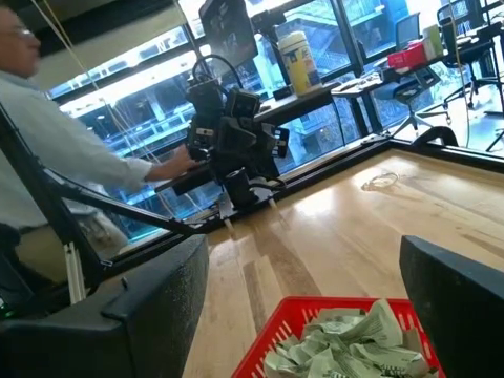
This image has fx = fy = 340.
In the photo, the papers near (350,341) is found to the right of the gripper.
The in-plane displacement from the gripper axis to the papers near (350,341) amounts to 4.6 cm right and 14.3 cm down.
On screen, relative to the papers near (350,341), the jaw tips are higher.
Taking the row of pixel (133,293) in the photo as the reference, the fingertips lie above it.
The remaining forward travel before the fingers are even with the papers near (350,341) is 10.6 cm.
